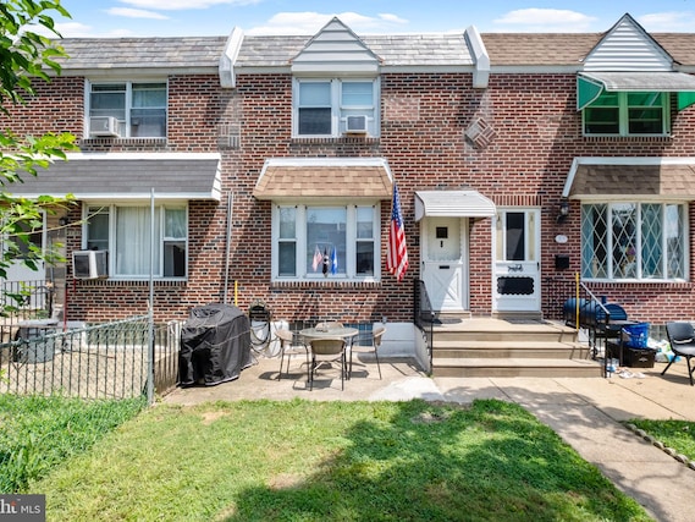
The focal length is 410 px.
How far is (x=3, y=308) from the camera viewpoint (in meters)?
3.40

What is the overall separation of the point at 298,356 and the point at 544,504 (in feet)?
21.3

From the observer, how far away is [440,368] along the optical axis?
7.73 meters

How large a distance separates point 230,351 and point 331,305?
282 cm

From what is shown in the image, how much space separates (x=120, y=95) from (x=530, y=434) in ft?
37.6

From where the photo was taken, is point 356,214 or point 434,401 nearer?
point 434,401

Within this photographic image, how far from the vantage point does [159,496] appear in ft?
12.5

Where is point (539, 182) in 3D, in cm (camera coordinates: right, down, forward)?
(465, -190, 983)

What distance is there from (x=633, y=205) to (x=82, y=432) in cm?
1166

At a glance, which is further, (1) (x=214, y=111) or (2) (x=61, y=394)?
(1) (x=214, y=111)

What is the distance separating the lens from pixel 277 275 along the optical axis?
32.5 feet

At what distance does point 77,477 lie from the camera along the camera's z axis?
414cm

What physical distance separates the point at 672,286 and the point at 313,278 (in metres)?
8.58

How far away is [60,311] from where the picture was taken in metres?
9.89

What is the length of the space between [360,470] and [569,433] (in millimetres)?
2952

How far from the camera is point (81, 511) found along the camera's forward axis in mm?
3617

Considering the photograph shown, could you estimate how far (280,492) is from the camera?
12.8ft

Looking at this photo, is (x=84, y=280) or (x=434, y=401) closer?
(x=434, y=401)

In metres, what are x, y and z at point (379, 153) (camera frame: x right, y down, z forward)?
(0.77, -2.62, 9.91)

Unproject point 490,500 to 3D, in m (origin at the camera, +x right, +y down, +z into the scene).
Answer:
(1.32, 2.21, 3.74)

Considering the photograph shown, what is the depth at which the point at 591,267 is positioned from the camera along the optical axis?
982 cm
